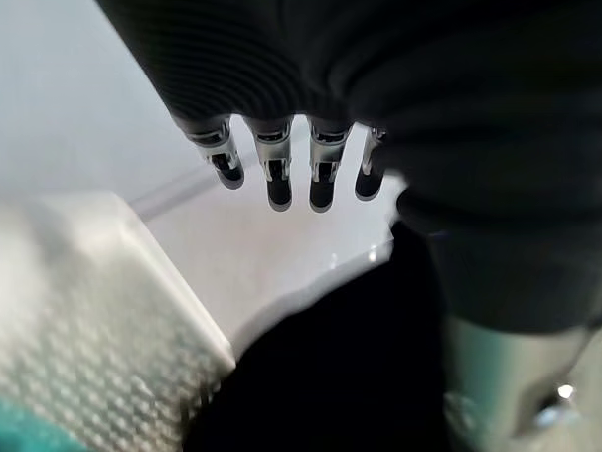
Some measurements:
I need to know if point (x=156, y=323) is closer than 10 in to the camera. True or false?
True

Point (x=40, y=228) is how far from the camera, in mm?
Approximately 208 mm

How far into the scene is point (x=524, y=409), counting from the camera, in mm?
Approximately 83 mm

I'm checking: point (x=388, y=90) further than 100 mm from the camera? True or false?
False

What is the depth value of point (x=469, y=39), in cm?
Approximately 3.9 cm

